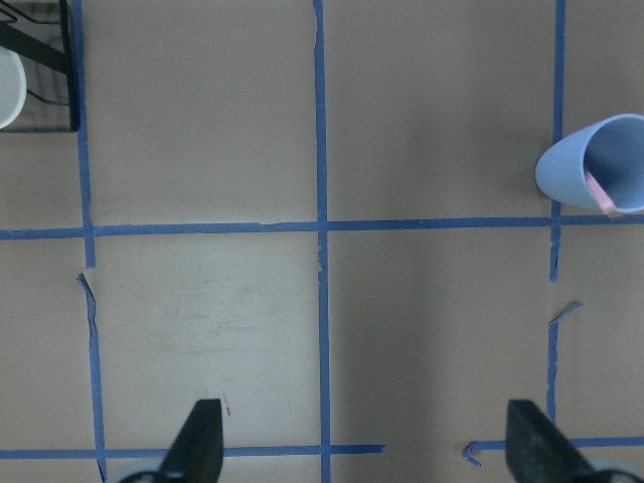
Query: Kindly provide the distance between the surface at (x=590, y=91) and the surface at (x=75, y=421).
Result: 25.0 inches
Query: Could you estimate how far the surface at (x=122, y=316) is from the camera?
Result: 19.1 inches
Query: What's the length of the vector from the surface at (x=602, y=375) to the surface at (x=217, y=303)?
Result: 16.3 inches
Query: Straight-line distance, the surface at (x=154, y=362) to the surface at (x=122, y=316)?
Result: 2.3 inches
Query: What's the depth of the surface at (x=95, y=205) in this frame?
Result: 18.8 inches
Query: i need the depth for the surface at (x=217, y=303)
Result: 19.1 inches
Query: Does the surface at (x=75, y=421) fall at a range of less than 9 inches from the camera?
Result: no
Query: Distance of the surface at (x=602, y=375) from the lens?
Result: 19.4 inches
